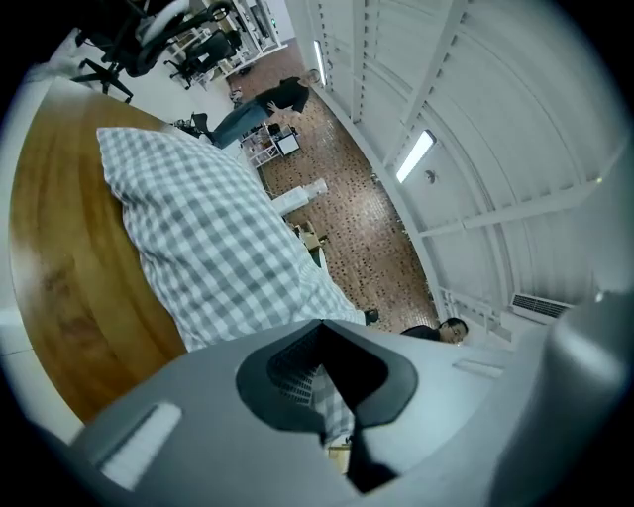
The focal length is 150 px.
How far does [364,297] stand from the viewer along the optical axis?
3.344 metres

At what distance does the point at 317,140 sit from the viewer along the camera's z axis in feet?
11.219

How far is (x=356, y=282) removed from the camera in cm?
335.2

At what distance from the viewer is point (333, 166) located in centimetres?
336.9

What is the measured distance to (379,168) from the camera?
3228 millimetres

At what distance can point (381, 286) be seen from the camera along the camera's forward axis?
10.790 ft

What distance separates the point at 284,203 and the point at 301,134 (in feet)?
7.125

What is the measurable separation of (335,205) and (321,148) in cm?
159.4

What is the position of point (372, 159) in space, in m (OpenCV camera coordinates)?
(1.259, -2.128, 3.243)

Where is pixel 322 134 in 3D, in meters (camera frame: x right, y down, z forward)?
(0.036, -2.980, 3.399)

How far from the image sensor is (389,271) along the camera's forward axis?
10.678 ft

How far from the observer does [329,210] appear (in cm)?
338.8

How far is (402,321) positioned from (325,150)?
185.76 inches

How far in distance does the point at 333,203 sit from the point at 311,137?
77.70 inches
